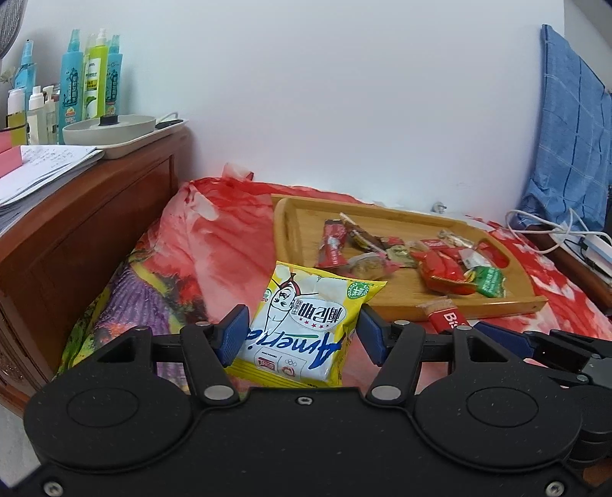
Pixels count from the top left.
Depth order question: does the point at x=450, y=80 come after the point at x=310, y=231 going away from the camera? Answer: Yes.
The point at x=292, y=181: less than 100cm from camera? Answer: Yes.
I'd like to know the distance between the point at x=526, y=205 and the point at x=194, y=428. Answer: Around 94.2cm.
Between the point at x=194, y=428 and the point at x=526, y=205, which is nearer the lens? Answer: The point at x=194, y=428.
